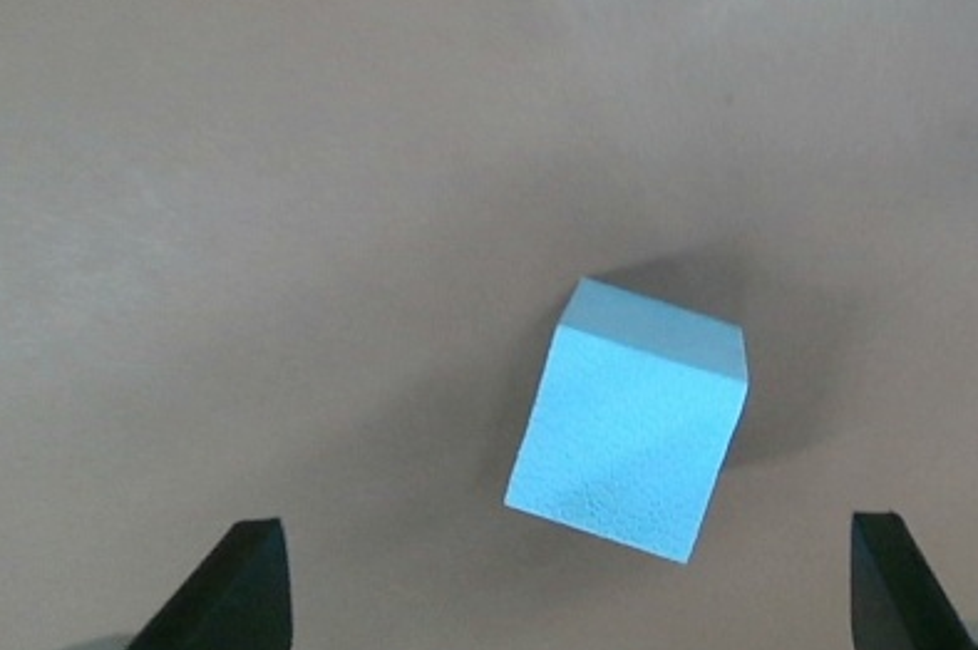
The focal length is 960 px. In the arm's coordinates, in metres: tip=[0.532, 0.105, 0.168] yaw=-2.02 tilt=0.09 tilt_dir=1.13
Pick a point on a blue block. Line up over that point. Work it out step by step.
Blue block: at (646, 378)
Going straight down, the gripper lands at: (628, 344)
Error right in the picture ≈ 0.006 m
Error up in the picture ≈ -0.009 m
Picture right, in the arm's axes = (cos(yaw), sin(yaw)) = (cos(-2.02), sin(-2.02)) = (-0.434, -0.901)
Picture up, in the arm's axes = (-sin(yaw), cos(yaw)) = (0.901, -0.434)
Move = error right × picture right + error up × picture up = 0.006 × (-0.434, -0.901) + (-0.009) × (0.901, -0.434) = (-0.011, -0.002) m
Goal = tip + move = (0.532, 0.105) + (-0.011, -0.002) = (0.521, 0.103) m
Distance to move = √((-0.011)² + (-0.002)²) = 0.011 m
Already lined up (within 0.02 m)? 0.011 < 0.02, so yes
